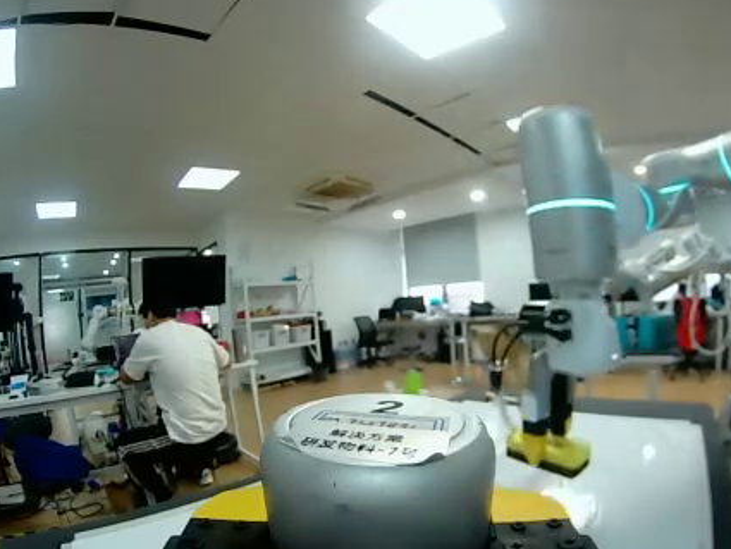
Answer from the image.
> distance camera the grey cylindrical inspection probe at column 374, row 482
Roughly 0.06 meters.
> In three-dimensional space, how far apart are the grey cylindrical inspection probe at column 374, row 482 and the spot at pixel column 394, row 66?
I get 2.69 meters.
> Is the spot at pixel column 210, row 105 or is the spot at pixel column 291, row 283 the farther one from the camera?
The spot at pixel column 291, row 283, I'd say.
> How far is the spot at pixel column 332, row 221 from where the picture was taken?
Roughly 5.99 meters from the viewpoint.
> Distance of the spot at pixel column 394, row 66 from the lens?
Approximately 2.27 meters.
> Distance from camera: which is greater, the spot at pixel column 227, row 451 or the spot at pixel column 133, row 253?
The spot at pixel column 133, row 253 is more distant.
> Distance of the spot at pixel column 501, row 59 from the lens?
2.11 meters or so.
